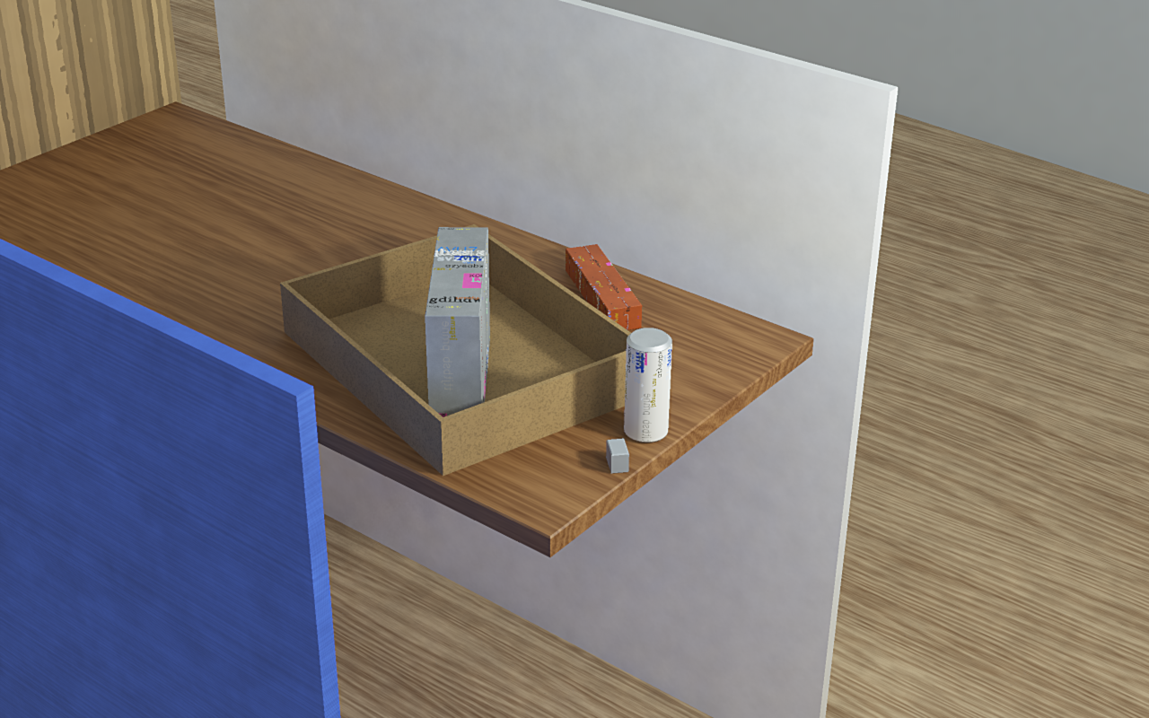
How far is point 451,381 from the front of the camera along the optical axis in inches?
79.53

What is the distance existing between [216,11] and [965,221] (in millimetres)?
2287

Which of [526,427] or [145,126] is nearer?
[526,427]

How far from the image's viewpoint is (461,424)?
77.59 inches

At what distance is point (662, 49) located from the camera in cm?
238.6

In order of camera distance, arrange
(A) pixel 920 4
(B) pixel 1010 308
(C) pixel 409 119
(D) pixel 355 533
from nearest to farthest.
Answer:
(C) pixel 409 119
(D) pixel 355 533
(B) pixel 1010 308
(A) pixel 920 4

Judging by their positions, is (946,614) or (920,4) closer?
(946,614)

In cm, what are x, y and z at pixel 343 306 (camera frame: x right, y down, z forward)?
(-31.0, -7.1, 229.7)

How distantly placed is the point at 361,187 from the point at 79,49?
521mm

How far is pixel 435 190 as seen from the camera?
2.796m

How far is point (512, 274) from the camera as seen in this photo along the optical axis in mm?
2317

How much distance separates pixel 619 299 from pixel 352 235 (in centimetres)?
46.0

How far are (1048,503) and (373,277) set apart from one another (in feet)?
5.632

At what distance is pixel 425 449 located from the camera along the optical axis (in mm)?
2007

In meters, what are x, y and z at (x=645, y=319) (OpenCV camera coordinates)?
(0.096, -0.053, 2.305)

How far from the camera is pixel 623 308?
2.260 meters

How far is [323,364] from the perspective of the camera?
2189 mm
